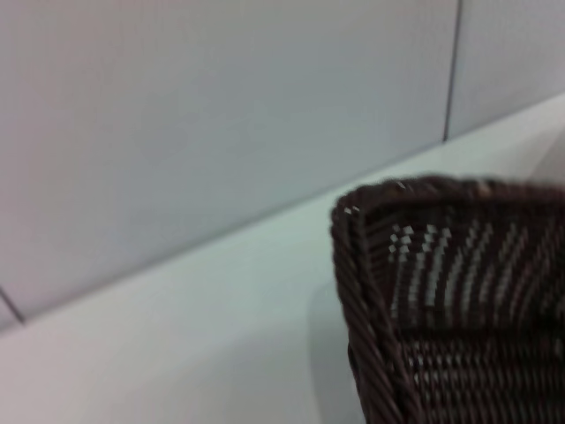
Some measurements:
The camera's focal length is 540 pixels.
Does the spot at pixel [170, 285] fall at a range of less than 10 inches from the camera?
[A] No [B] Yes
A
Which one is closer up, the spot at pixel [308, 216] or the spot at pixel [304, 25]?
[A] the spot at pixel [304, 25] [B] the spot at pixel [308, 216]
A
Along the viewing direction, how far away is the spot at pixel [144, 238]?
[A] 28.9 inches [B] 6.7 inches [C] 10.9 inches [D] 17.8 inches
D
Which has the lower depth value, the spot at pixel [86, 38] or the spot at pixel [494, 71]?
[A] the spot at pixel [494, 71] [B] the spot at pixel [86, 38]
B
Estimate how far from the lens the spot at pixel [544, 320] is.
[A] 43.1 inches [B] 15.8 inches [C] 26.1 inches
B
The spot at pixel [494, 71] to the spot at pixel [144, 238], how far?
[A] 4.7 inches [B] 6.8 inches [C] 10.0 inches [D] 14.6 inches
D
